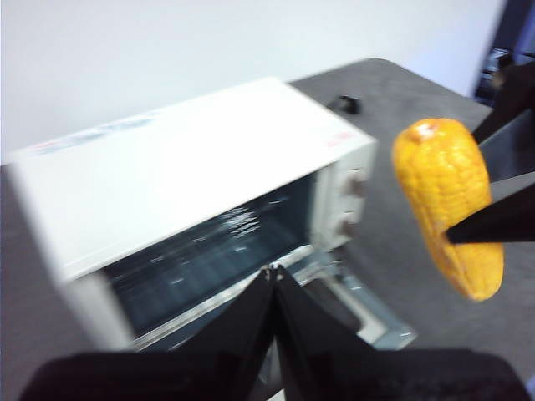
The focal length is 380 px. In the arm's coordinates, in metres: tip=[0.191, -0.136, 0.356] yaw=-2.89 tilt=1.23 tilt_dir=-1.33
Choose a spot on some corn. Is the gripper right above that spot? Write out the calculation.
Corn: at (437, 159)
Spot straight below the gripper: below the picture
Error right in the picture: about 0.077 m
Error up in the picture: about 0.077 m
Picture right, in the arm's axes = (cos(yaw), sin(yaw)) = (cos(-2.89), sin(-2.89)) = (-0.969, -0.249)
Picture up, in the arm's axes = (-sin(yaw), cos(yaw)) = (0.249, -0.969)
Move = error right * picture right + error up * picture up = 0.077 * (-0.969, -0.249) + 0.077 * (0.249, -0.969) = (-0.055, -0.094) m
New position = tip + move = (0.191, -0.136) + (-0.055, -0.094) = (0.136, -0.230) m
Distance to move = sqrt((-0.055)^2 + (-0.094)^2) = 0.109 m
Lined up (within 0.02 m)? 0.109 >= 0.02, so no
